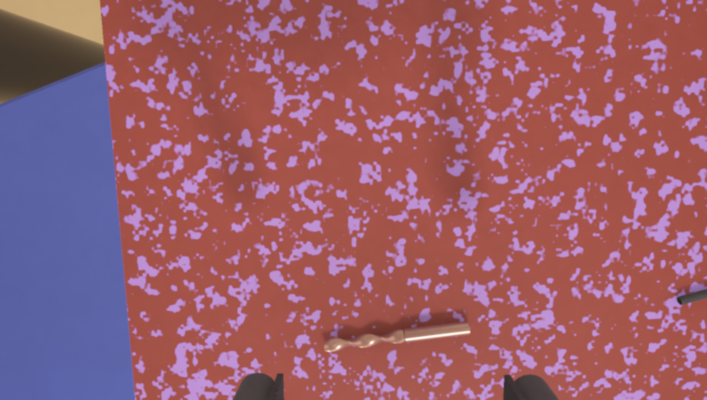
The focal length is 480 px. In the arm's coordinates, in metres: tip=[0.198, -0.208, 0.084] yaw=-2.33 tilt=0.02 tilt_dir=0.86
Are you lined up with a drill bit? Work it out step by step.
Drill bit: at (402, 336)
Spot straight below the gripper: (387, 328)
Offset right in the picture ≈ 0.007 m
Offset up in the picture ≈ -0.002 m
Picture right, in the arm's axes = (cos(yaw), sin(yaw)) = (cos(-2.33), sin(-2.33)) = (-0.688, -0.725)
Picture up, in the arm's axes = (-sin(yaw), cos(yaw)) = (0.725, -0.688)
Move = offset right · picture right + offset up · picture up = 0.007 · (-0.688, -0.725) + (-0.002) · (0.725, -0.688) = (-0.006, -0.004) m
New position = tip + move = (0.198, -0.208) + (-0.006, -0.004) = (0.192, -0.212) m
Length of the move = √((-0.006)² + (-0.004)²) = 0.007 m
Lined up (within 0.02 m)? 0.007 < 0.02, so yes
